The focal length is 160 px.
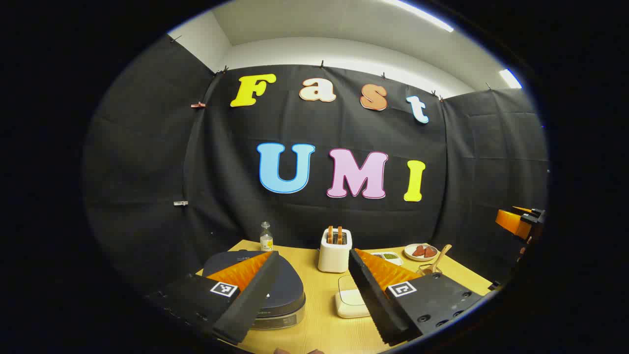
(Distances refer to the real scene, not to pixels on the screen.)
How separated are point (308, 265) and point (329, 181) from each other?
48.9 cm

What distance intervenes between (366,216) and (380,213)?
8.5 cm

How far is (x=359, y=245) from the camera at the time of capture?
0.791 metres

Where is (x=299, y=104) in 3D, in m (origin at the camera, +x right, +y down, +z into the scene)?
(-0.093, -0.512, 0.847)

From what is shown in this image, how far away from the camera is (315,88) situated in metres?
0.853

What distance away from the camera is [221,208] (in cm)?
80.8

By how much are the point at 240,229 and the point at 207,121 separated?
2.734 ft

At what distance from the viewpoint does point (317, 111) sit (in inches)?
33.28

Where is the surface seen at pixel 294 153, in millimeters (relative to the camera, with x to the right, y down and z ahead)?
(-107, -160, 832)

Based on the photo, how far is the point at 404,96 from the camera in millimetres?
846

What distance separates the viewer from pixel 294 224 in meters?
0.811

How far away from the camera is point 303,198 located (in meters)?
0.819

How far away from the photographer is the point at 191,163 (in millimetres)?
772

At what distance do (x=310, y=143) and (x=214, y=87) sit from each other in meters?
0.962

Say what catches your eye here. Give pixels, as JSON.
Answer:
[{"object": "dark round-lidded rice cooker", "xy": [290, 290]}, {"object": "light wooden worktop", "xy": [319, 334]}]
